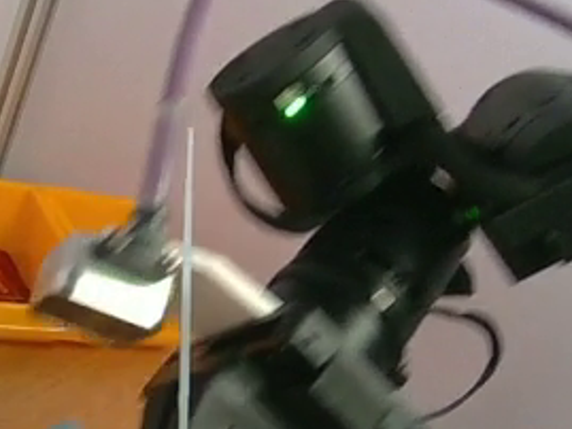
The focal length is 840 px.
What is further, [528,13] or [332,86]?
[528,13]

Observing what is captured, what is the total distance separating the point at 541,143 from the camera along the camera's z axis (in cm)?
31.2

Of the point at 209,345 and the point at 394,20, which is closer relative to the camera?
the point at 209,345

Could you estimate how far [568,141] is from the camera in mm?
314

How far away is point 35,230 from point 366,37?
0.54 metres

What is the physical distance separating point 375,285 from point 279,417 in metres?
0.07

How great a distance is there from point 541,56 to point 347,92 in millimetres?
491

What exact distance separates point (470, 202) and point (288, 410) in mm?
107

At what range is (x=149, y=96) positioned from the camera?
2.921 ft

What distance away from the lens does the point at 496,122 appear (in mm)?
340

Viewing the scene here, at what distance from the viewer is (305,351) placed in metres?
0.26

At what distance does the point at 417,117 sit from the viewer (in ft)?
1.05

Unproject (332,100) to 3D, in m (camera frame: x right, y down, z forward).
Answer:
(0.016, -0.040, 0.307)

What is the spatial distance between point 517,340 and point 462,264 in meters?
0.48

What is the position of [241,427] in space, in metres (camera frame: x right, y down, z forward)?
(-0.015, 0.070, 0.270)

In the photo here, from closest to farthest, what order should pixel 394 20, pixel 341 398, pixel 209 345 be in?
pixel 341 398 < pixel 209 345 < pixel 394 20

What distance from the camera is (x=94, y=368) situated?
2.350ft

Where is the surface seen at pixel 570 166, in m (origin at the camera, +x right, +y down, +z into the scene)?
(0.099, -0.016, 0.312)

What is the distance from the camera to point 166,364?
32.0 cm

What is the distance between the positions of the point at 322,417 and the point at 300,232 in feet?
0.29

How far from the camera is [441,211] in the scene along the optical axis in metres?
0.34

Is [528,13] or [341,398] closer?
[341,398]

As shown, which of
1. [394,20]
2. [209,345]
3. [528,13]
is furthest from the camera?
[394,20]
